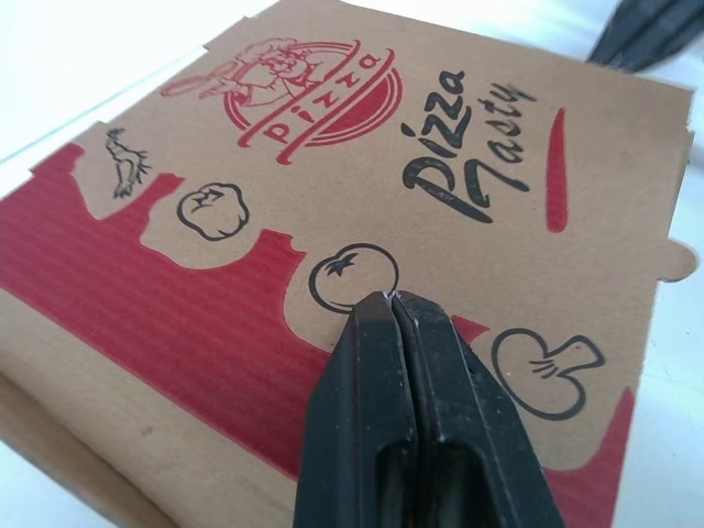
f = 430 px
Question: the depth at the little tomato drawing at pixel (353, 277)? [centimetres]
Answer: Roughly 11.1 cm

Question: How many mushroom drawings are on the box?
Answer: One

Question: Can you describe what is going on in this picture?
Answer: A brown cardboard pizza box with red and black printing lies on a pale surface. The dark jaws of a gripper are closed together in front of it, and another dark object is partly visible at the top right.

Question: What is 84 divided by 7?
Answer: 12

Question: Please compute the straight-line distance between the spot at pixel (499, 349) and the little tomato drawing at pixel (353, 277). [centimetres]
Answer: Roughly 3.9 cm

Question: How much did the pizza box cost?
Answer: The photo can't tell me that.

